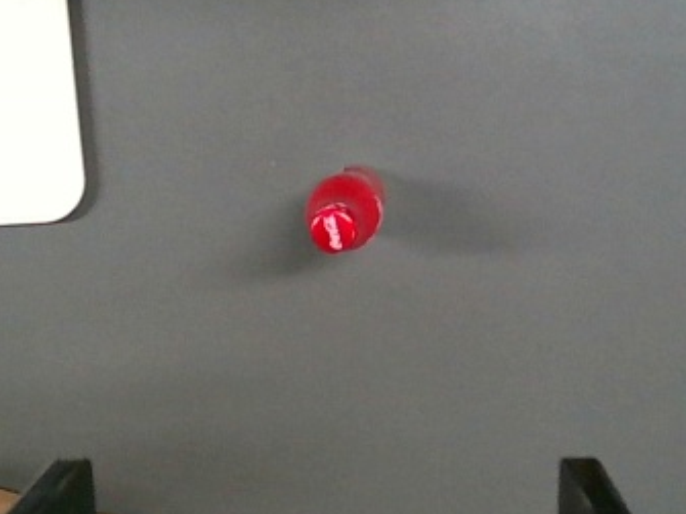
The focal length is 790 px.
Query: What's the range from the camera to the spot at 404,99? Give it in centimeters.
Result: Approximately 62.7 centimeters.
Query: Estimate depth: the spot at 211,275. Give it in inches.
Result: It's 26.0 inches away.
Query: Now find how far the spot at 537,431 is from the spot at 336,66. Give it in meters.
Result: That's roughly 0.345 meters.
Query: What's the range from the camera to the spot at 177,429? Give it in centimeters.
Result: 68.4 centimeters from the camera.
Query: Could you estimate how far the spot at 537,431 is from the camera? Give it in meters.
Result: Its depth is about 0.668 meters.
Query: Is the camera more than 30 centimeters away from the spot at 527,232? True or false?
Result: true
